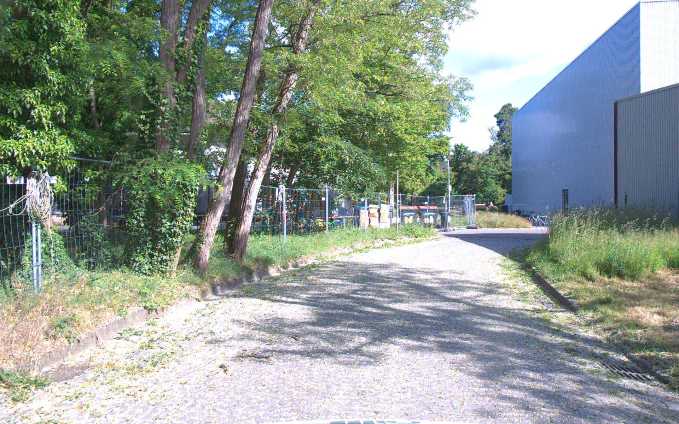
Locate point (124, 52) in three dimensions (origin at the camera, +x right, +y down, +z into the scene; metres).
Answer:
(-2.93, -1.98, 7.59)

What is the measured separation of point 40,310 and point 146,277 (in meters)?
2.53

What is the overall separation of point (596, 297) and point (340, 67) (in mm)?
5681

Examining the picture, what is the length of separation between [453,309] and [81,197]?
5.91 m

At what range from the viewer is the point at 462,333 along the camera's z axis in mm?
6756

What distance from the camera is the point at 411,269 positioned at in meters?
13.2

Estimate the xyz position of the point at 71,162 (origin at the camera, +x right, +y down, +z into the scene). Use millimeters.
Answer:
(-3670, -585, 7654)

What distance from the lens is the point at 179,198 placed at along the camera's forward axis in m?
8.37

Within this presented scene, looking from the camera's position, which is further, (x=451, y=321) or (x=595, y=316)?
(x=595, y=316)

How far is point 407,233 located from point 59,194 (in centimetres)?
1981

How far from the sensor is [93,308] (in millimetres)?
7048

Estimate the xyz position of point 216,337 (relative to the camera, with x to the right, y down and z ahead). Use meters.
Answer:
(-1.50, 1.43, 6.66)

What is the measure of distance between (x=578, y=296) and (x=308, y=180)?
14.1 meters

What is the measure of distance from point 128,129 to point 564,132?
164 feet

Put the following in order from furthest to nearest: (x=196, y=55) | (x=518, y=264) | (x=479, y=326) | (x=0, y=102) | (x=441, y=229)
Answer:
(x=441, y=229) → (x=518, y=264) → (x=196, y=55) → (x=479, y=326) → (x=0, y=102)

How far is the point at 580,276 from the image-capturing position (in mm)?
10760

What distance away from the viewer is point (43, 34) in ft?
20.9

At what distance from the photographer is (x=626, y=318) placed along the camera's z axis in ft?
24.6

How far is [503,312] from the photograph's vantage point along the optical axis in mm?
8164

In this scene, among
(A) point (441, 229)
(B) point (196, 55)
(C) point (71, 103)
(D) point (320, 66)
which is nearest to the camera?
(C) point (71, 103)

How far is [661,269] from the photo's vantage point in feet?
35.1

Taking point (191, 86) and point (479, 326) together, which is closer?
point (479, 326)
